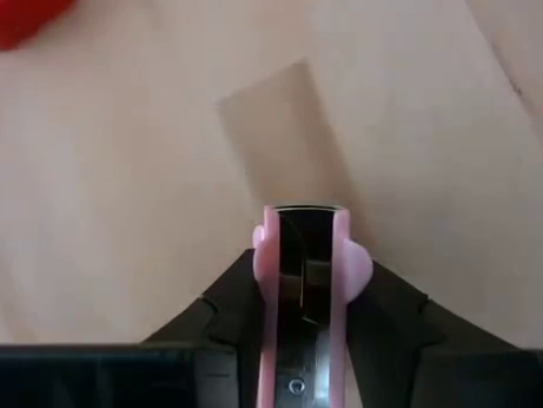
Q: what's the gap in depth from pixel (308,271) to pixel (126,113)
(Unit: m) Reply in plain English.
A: It's 0.038 m farther away.
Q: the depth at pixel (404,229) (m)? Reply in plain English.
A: Around 0.115 m.
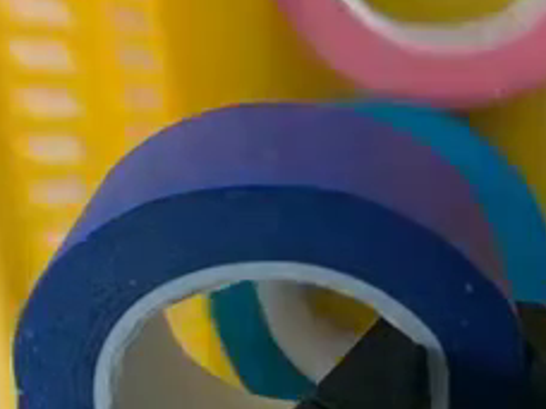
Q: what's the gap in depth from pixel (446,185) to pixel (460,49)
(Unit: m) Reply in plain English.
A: It's 0.026 m farther away.
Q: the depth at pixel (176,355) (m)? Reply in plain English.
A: Around 0.108 m.
